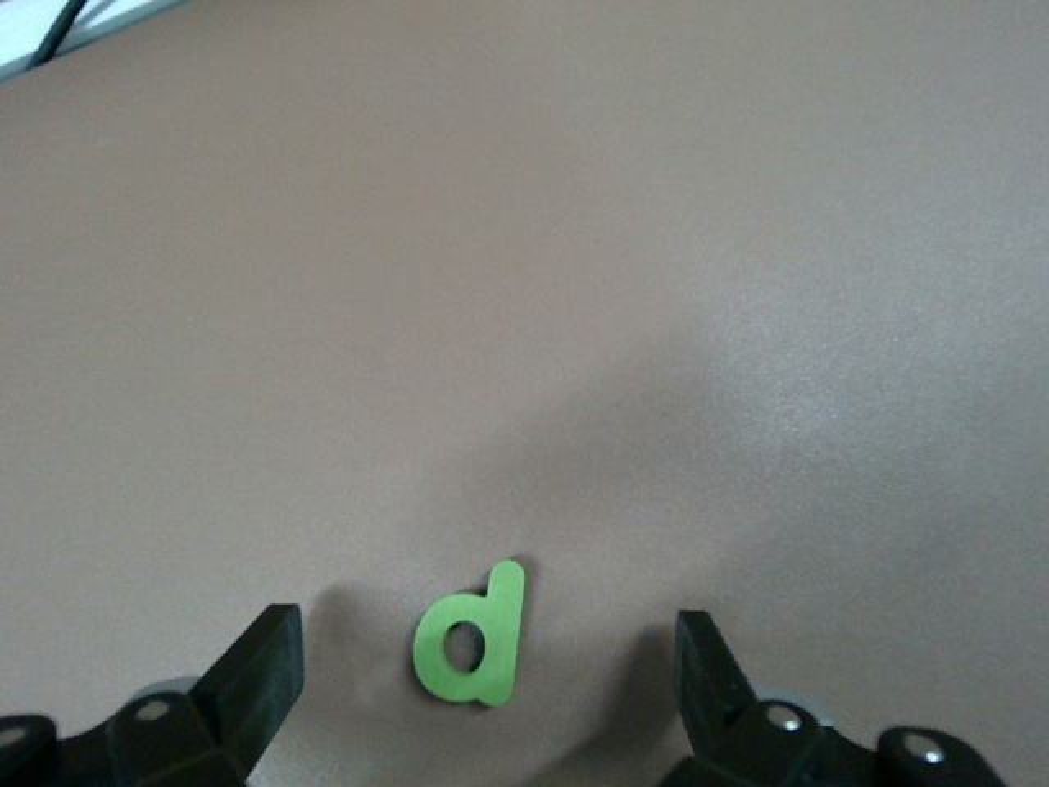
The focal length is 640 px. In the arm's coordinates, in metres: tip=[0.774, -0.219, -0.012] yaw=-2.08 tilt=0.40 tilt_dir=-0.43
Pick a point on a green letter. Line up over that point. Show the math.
Green letter: at (494, 614)
Spot straight below the gripper: (489, 640)
Offset right in the picture ~ 0.002 m
Offset up in the picture ~ 0.006 m
Picture right, in the arm's axes = (cos(yaw), sin(yaw)) = (cos(-2.08), sin(-2.08)) = (-0.487, -0.873)
Picture up, in the arm's axes = (-sin(yaw), cos(yaw)) = (0.873, -0.487)
Move = offset right * picture right + offset up * picture up = 0.002 * (-0.487, -0.873) + 0.006 * (0.873, -0.487) = (0.004, -0.005) m
New position = tip + move = (0.774, -0.219) + (0.004, -0.005) = (0.778, -0.224) m
Length of the move = sqrt(0.004**2 + (-0.005)**2) = 0.006 m
Lined up already (within 0.02 m)? 0.006 < 0.02, so yes
